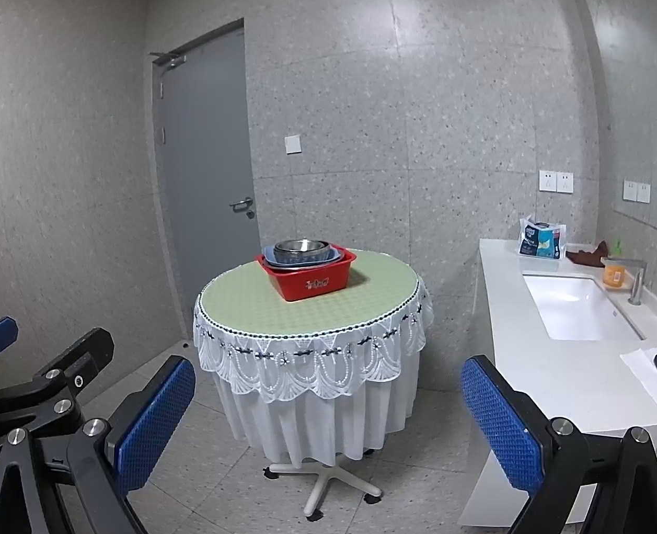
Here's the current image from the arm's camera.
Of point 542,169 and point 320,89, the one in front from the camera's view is point 542,169.
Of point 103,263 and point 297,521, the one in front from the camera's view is point 297,521.
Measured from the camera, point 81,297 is 1.5 m away.
